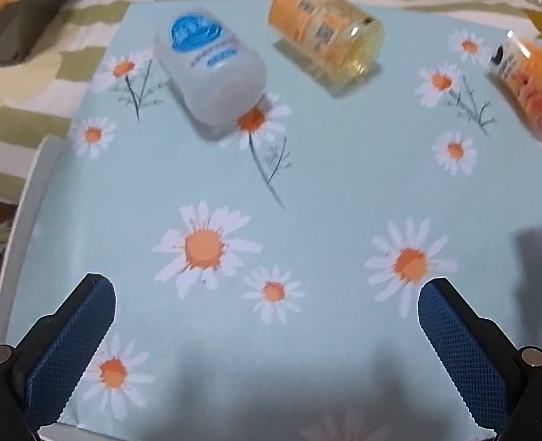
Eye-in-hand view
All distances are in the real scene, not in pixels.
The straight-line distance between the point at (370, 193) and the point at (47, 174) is 9.0in.
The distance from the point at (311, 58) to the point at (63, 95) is 19.0in.
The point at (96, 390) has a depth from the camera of 7.4in.
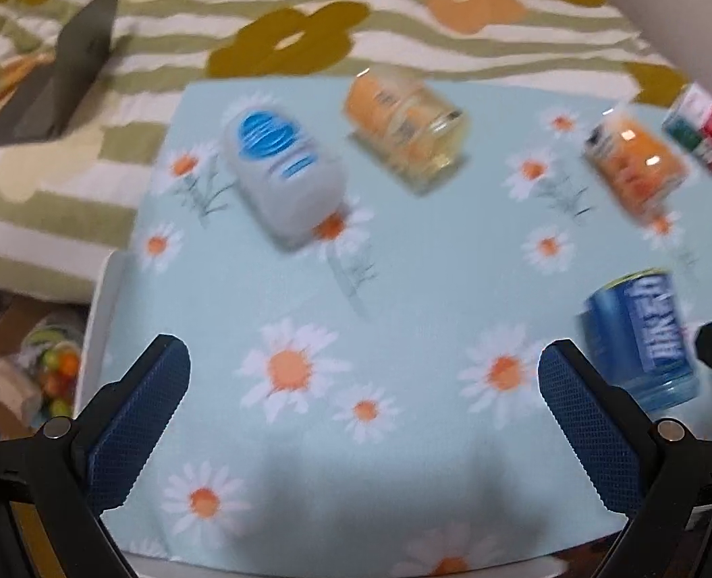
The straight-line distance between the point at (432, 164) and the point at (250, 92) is 7.2in.
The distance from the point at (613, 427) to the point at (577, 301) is 8.7in.
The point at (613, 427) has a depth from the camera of 2.9in.
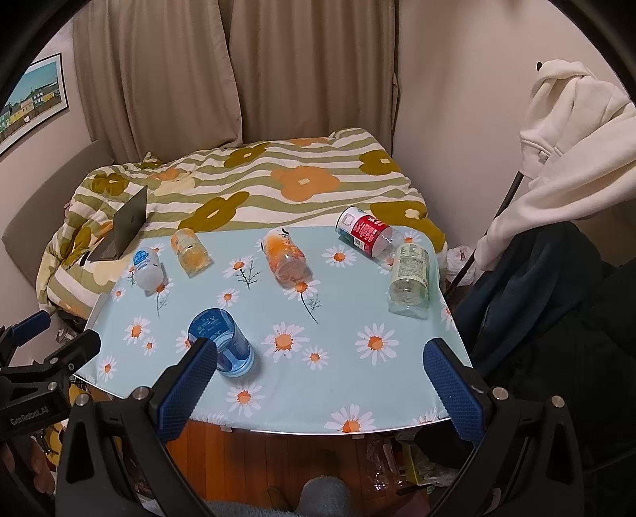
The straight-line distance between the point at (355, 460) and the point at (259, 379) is 31.0in.
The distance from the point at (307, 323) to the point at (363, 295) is 4.1in.
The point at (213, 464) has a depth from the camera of 28.6in.
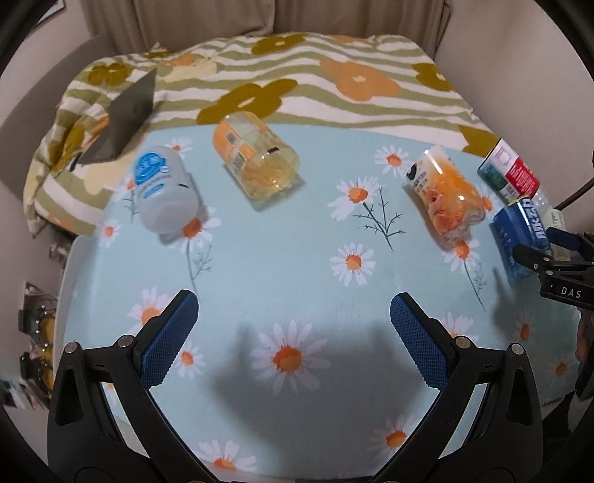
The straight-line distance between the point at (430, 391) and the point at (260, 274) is 7.7in.
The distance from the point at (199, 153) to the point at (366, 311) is 10.3in.
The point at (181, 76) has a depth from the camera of 27.5in.
